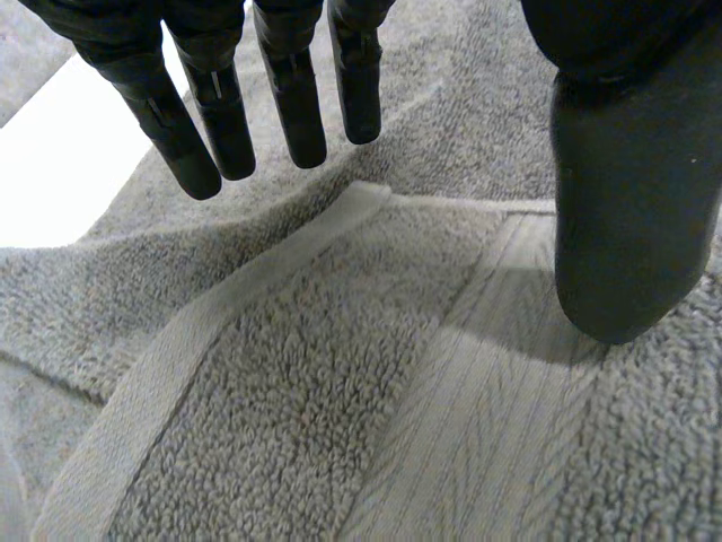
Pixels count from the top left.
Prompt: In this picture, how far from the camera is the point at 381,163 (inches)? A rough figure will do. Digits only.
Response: 7

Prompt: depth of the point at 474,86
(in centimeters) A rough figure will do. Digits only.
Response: 18

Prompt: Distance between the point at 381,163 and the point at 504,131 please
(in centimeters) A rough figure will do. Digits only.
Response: 5

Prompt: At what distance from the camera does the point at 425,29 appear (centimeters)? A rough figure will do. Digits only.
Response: 22

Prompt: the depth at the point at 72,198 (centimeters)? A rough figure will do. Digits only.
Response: 35

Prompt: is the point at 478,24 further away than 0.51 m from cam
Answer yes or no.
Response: No

